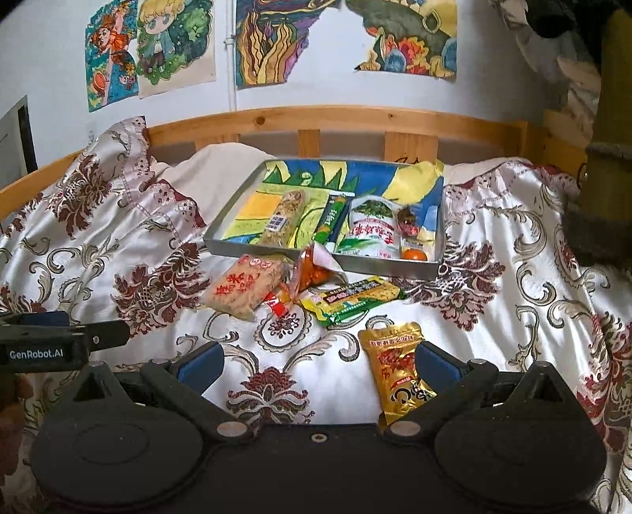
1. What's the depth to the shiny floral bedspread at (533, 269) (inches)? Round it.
Looks like 12 in.
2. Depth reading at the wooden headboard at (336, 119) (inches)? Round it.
Roughly 22 in from the viewpoint.
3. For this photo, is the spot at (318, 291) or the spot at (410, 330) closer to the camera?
The spot at (410, 330) is nearer.
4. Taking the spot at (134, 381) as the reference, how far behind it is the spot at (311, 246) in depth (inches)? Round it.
Roughly 11 in farther from the camera.
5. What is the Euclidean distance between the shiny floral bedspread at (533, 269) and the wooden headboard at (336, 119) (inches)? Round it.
Around 19 in.
